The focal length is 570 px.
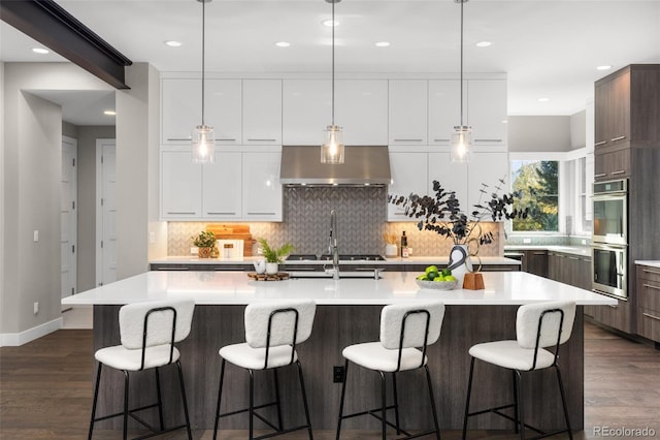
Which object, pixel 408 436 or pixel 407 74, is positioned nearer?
pixel 408 436

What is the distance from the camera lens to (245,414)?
359cm

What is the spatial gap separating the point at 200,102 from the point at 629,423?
16.0 ft

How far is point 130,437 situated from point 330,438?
1.21 metres

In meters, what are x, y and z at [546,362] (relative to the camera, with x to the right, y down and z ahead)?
(1.15, 0.76, 3.04)

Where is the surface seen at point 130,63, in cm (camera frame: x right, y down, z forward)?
(-202, -158, 576)

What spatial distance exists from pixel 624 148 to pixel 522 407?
13.3ft

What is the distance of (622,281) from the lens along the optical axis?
5957 mm

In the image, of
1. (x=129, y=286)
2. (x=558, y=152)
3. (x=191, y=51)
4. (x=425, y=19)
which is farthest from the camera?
(x=558, y=152)

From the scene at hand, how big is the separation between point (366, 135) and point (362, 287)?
284cm

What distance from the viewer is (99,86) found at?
5.85m

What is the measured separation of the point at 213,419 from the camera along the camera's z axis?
3576 millimetres

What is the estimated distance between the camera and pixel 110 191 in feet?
27.3

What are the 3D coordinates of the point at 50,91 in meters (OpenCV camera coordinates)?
(-2.92, -1.34, 5.95)

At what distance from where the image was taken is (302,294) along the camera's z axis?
3285 mm

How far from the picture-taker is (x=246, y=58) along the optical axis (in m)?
5.61

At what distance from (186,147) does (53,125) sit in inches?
67.7

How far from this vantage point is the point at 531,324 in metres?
2.92

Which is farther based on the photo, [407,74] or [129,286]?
[407,74]

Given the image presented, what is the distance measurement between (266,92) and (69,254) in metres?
4.12

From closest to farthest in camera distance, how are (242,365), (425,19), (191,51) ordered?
(242,365), (425,19), (191,51)

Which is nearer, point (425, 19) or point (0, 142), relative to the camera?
point (425, 19)

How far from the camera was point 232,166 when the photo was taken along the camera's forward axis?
6137mm
